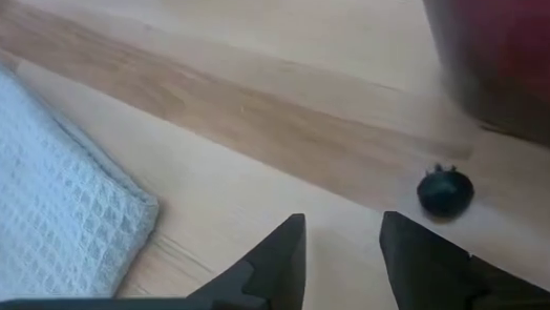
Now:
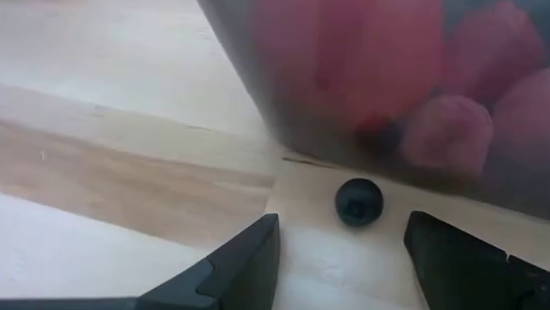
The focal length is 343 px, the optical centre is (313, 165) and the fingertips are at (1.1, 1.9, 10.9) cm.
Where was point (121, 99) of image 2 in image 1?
[307, 54]
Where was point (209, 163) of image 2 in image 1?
[395, 126]
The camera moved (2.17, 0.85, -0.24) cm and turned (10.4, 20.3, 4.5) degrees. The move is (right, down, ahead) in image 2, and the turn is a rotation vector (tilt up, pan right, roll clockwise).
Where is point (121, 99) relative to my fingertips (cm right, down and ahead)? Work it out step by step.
In image 1: (307, 54)
Lens distortion: small
Corrected for the turn = (307, 54) rotated by (-10.4, -20.3, -4.5) degrees = (175, 120)
Parallax in x = 175 - 121 = 54 px
Pixels from centre = 175 - 313 = -138 px
Depth = (focal length * move right - pixels from centre * move ahead) / parallax = (343 * 2.17 - (-138) * (-0.24)) / 54 = (744.31 - 33.12) / 54 = 711.19 / 54 = 13.2 cm
Right of the camera = (x - centre x) * depth / focal length = (121 - 313) * 13.2 / 343 = -7.4 cm
Down from the camera = (y - centre y) * depth / focal length = (99 - 165) * 13.2 / 343 = -2.5 cm
From the fingertips = (right, down, depth) - fingertips = (-7.4, -2.5, 13.2) - (1.1, 1.9, 10.9) = (-8.5, -4.4, 2.3) cm
Between the fingers? no
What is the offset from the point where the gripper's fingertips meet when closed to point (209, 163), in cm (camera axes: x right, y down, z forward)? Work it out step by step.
In image 1: (395, 126)
Lens distortion: small
Corrected for the turn = (395, 126) rotated by (-10.4, -20.3, -4.5) degrees = (271, 188)
Parallax in x = 271 - 209 = 62 px
Pixels from centre = 271 - 313 = -42 px
Depth = (focal length * move right - pixels from centre * move ahead) / parallax = (343 * 2.17 - (-42) * (-0.24)) / 62 = (744.31 - 10.08) / 62 = 734.23 / 62 = 11.8 cm
Right of the camera = (x - centre x) * depth / focal length = (209 - 313) * 11.8 / 343 = -3.6 cm
Down from the camera = (y - centre y) * depth / focal length = (163 - 165) * 11.8 / 343 = -0.1 cm
From the fingertips = (right, down, depth) - fingertips = (-3.6, -0.1, 11.8) - (1.1, 1.9, 10.9) = (-4.7, -2.0, 0.9) cm
Between the fingers? maybe
